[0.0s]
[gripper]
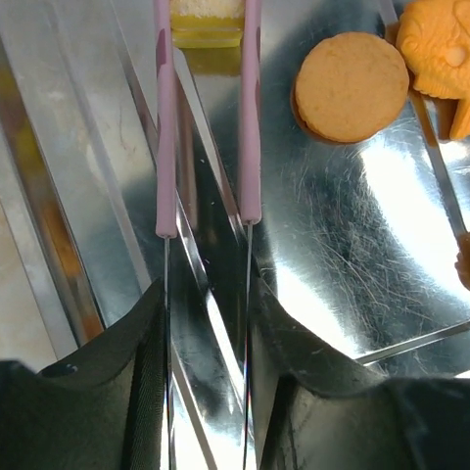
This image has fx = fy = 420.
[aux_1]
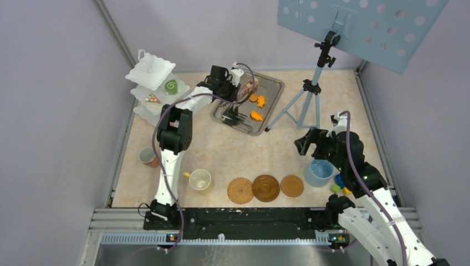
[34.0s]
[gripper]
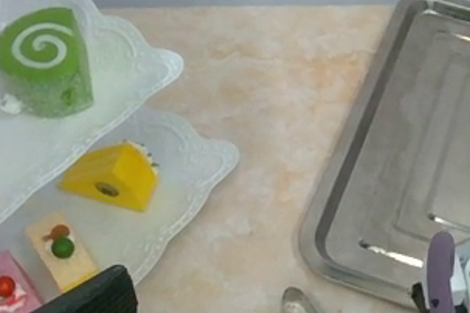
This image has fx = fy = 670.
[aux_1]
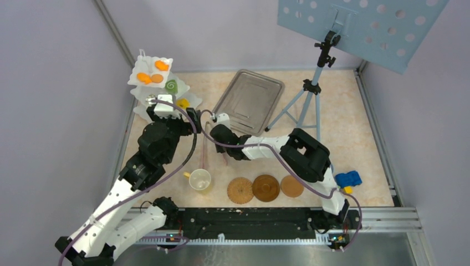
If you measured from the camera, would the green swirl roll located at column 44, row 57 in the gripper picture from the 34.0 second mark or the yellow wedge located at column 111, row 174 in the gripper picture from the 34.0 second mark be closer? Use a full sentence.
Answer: Weighing the green swirl roll located at column 44, row 57 in the gripper picture from the 34.0 second mark against the yellow wedge located at column 111, row 174 in the gripper picture from the 34.0 second mark for camera distance, the nearer is the green swirl roll.
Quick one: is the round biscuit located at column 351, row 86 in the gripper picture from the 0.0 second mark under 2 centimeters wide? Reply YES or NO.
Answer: NO
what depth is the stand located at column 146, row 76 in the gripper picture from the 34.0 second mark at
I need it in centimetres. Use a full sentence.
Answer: The distance between the lens and the stand located at column 146, row 76 in the gripper picture from the 34.0 second mark is 41.3 centimeters.
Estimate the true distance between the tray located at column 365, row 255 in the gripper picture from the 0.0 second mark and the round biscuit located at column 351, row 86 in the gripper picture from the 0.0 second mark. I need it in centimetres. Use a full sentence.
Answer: The tray located at column 365, row 255 in the gripper picture from the 0.0 second mark and the round biscuit located at column 351, row 86 in the gripper picture from the 0.0 second mark sit about 6.7 centimeters from each other.
